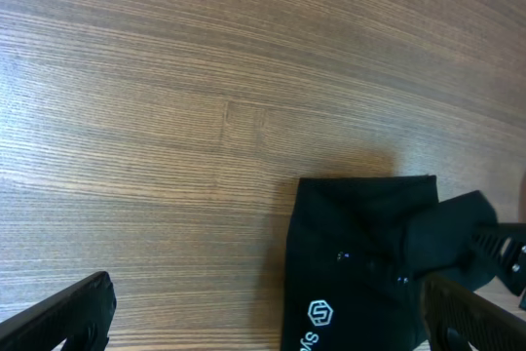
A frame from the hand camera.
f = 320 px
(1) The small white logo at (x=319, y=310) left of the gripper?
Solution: No
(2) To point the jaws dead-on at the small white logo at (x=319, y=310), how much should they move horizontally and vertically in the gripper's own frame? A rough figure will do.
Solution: Right: 5 centimeters / down: 19 centimeters
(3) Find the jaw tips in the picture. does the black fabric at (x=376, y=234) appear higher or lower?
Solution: Higher
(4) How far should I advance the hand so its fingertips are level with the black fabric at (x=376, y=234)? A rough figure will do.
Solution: 20 centimeters
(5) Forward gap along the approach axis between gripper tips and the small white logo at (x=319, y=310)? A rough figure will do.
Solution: 15 centimeters
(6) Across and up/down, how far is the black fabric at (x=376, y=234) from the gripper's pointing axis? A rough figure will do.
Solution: Right: 11 centimeters / down: 13 centimeters
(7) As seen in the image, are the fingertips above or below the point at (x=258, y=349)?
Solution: Above
